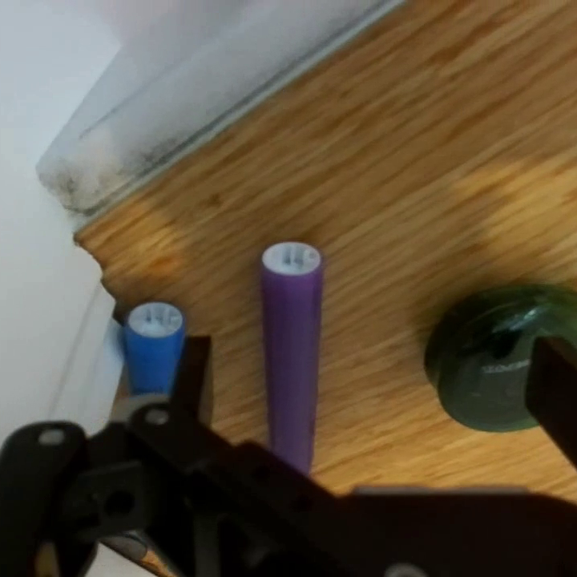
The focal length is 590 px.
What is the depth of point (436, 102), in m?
0.145
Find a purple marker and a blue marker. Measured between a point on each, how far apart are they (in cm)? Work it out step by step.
Purple marker: pixel (291, 271), depth ≈ 16.1 cm
Blue marker: pixel (155, 325), depth ≈ 17.7 cm
Difference in the image plane ≈ 4.3 cm
Depth difference = 17.7 − 16.1 = 1.6 cm
Total distance = √(difference in the image plane² + depth difference²) = √(4.3² + 1.6²) = 4.6 cm
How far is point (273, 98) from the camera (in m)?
0.146
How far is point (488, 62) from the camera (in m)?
0.139
